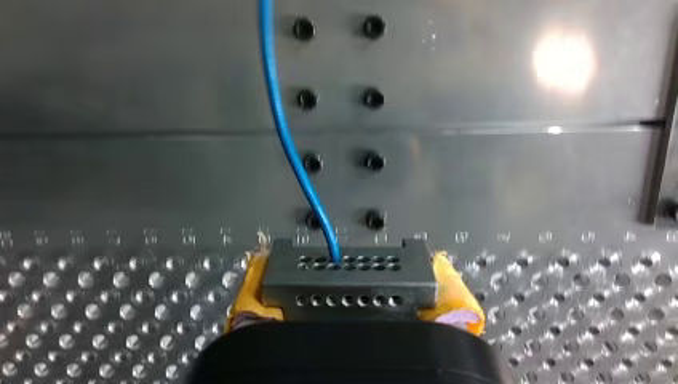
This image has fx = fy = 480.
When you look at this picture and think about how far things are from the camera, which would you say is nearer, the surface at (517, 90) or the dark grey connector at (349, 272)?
the dark grey connector at (349, 272)
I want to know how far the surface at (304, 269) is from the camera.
approx. 11.8 cm
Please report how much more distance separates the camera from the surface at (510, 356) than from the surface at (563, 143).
approx. 4.0 cm
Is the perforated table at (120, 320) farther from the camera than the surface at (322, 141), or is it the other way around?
the perforated table at (120, 320)
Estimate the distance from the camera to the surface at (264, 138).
approx. 23.0 cm
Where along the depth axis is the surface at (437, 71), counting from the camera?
approx. 21.5 cm
